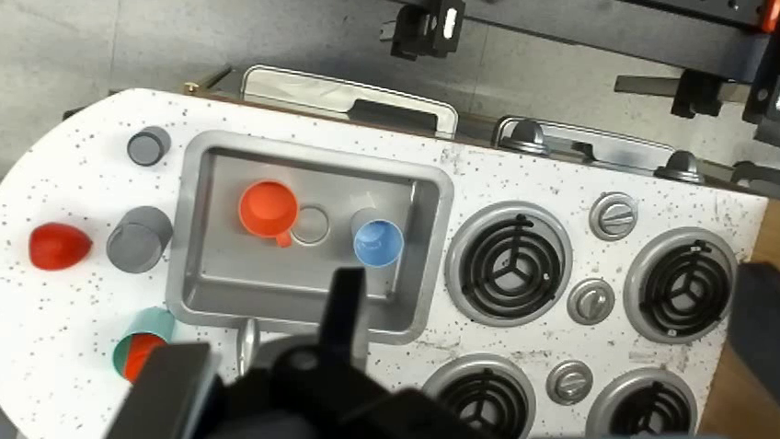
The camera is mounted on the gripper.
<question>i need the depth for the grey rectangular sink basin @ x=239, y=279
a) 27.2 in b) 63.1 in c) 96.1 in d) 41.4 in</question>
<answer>a)</answer>
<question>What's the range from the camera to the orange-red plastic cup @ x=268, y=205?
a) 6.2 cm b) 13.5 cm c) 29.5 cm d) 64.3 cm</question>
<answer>d)</answer>
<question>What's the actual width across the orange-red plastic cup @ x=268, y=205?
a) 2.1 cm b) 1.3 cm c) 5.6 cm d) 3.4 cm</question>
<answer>c)</answer>
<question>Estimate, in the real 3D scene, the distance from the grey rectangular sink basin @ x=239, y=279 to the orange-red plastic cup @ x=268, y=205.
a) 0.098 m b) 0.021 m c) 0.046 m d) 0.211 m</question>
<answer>a)</answer>
